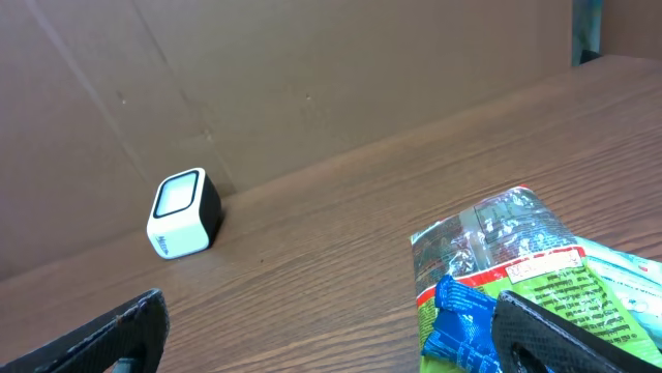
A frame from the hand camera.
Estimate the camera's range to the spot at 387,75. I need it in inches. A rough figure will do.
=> 23 inches
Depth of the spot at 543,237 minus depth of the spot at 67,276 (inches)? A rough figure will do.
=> -14 inches
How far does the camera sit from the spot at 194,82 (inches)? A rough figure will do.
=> 22 inches
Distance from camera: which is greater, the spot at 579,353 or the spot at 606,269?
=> the spot at 606,269
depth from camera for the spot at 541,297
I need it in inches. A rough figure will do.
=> 9 inches
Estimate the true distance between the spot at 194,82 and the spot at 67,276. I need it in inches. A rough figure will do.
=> 16 inches
